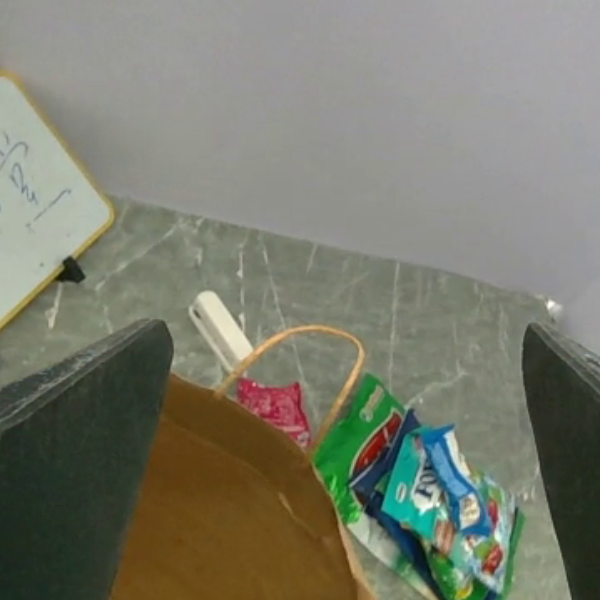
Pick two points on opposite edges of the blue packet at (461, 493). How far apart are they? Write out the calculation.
Real span: about 11.7 cm
Opposite edges: (436, 429), (477, 535)
Span in the image = sqrt((477 - 436)^2 + (535 - 429)^2) = 114 px
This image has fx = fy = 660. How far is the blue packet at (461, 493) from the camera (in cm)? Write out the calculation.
Depth = focal length * real span / span in the image = 660 * 11.7 / 114 = 67.7 cm
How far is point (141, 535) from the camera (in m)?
0.53
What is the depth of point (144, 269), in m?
0.82
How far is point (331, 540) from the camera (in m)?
0.42
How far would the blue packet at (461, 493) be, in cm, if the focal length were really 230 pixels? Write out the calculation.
Depth = focal length * real span / span in the image = 230 * 11.7 / 114 = 23.6 cm
